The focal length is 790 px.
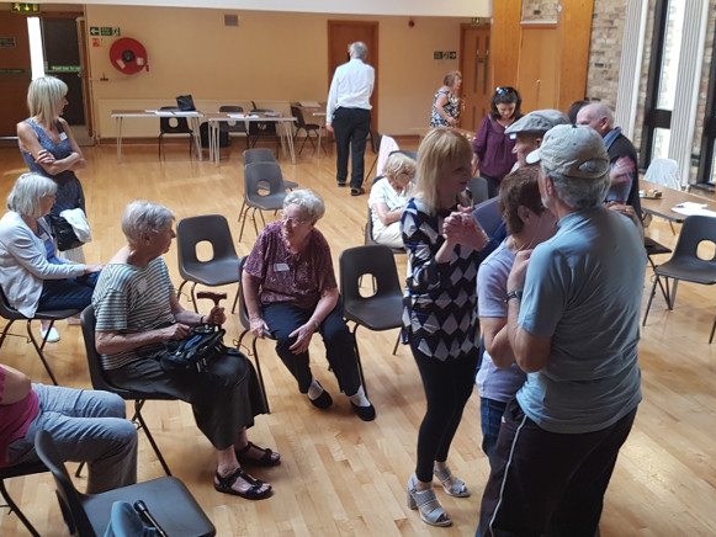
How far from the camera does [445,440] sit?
3426mm

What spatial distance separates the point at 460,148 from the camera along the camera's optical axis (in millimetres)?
3040

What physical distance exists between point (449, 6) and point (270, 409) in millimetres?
10042

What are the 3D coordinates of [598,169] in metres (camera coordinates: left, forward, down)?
(-0.68, 2.19, -0.28)

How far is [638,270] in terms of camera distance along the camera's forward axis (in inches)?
89.7

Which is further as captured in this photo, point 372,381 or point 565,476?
point 372,381

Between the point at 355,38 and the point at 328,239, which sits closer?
the point at 328,239

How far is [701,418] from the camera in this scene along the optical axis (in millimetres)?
4504

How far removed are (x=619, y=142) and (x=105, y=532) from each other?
12.0ft

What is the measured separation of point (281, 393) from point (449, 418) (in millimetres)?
1727

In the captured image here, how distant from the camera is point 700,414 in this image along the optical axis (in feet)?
14.9

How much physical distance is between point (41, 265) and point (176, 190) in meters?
6.34

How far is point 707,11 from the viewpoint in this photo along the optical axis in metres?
9.60

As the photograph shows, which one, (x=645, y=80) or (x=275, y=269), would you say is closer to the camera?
(x=275, y=269)

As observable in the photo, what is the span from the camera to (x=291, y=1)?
12222mm

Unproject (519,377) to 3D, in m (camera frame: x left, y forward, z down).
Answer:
(-0.58, 2.79, 0.39)

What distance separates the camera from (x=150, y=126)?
1536 cm

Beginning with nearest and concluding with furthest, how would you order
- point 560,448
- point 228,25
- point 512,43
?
point 560,448 < point 512,43 < point 228,25

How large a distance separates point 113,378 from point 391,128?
13.5 metres

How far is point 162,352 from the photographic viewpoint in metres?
3.69

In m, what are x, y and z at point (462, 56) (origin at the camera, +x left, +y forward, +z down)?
(-2.20, 16.43, -4.47)

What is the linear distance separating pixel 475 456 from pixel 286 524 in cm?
108

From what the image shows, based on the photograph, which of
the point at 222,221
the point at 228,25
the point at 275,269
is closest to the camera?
the point at 275,269
